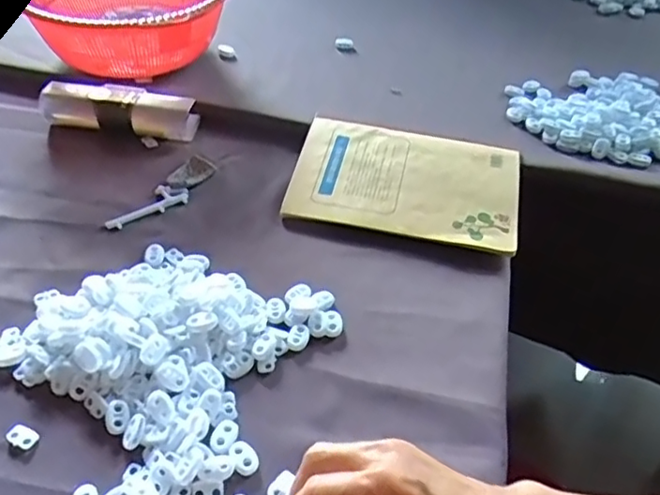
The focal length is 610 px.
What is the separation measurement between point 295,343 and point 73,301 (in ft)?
0.551

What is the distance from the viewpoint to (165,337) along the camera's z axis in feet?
1.406

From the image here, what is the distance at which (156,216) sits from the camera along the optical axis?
21.49 inches

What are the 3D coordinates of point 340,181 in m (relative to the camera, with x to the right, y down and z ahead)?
(0.010, -0.062, 0.572)

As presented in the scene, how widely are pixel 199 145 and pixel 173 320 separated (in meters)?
0.241

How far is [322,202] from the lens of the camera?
55.4 cm

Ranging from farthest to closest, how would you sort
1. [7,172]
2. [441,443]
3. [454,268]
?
[7,172], [454,268], [441,443]

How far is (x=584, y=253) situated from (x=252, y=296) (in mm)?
398

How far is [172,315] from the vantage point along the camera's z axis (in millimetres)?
441

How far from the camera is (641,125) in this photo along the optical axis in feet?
2.103

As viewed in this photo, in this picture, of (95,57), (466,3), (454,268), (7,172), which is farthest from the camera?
(466,3)

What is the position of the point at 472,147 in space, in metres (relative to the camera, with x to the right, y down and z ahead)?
(0.143, -0.100, 0.604)

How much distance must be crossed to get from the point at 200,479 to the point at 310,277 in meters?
0.188

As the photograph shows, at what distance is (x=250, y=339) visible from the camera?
0.445m

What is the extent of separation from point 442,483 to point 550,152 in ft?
1.354

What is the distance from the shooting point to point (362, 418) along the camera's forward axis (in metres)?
0.410

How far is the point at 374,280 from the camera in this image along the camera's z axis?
507mm

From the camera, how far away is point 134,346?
42.3 centimetres

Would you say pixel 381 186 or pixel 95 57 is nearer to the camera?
pixel 381 186

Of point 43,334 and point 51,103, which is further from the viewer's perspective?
point 51,103

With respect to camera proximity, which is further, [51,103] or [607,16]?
[607,16]

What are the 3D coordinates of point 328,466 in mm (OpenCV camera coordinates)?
(-1, 118, 326)

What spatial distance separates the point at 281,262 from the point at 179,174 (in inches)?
5.83
